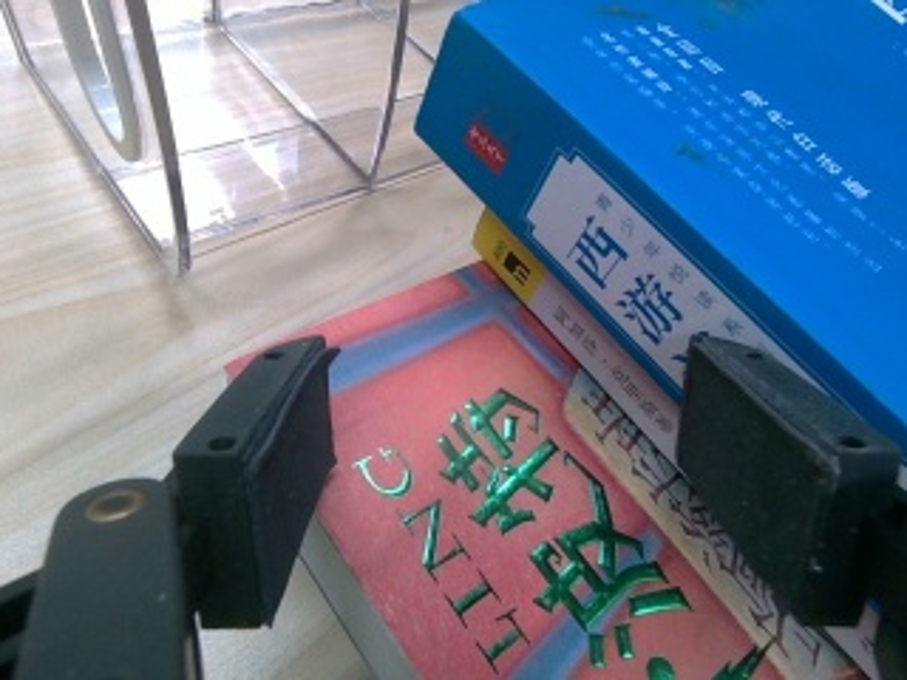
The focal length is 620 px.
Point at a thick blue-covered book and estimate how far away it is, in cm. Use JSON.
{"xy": [763, 162], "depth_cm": 9.6}
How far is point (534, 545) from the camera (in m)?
0.108
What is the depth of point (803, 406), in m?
0.072
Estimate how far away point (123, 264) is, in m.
0.187
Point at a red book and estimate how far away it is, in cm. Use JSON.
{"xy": [494, 568], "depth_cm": 10.4}
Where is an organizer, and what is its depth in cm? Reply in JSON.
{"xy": [236, 103], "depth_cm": 24.4}
